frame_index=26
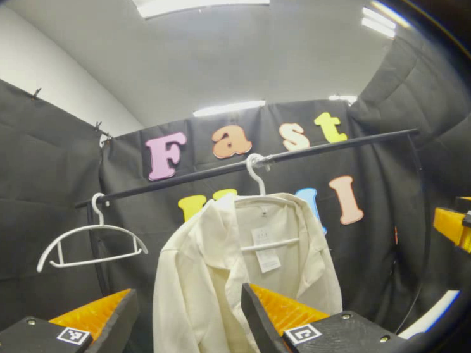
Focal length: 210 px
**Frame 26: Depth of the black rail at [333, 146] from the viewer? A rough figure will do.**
Around 40cm.

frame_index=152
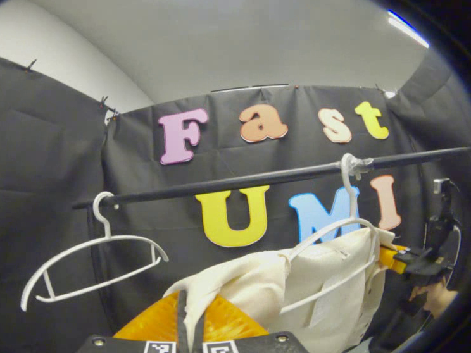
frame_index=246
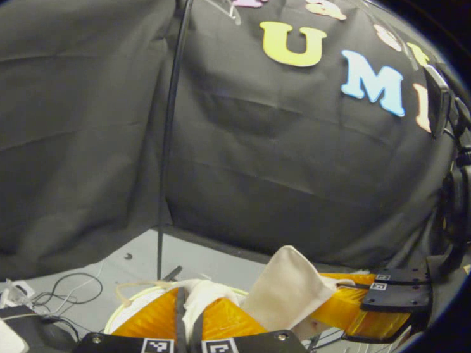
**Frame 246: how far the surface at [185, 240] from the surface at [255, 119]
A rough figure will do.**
Around 84cm.

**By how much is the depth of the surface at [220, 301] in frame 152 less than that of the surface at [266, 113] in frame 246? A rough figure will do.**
73cm.

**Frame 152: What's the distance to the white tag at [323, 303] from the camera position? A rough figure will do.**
Around 18cm.

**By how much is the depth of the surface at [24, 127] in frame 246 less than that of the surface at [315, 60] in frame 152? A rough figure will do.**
143cm.

